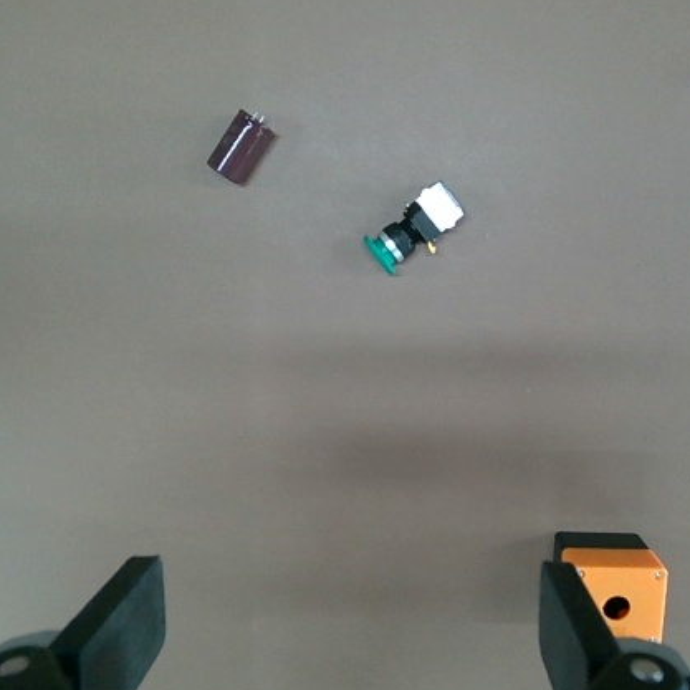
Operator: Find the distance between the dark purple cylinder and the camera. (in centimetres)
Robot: It's roughly 49.7 cm from the lens.
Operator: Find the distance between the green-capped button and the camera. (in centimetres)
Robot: It's roughly 50.7 cm from the lens.
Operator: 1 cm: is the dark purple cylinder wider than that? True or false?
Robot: true
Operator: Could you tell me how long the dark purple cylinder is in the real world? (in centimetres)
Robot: 5.3 cm end to end.
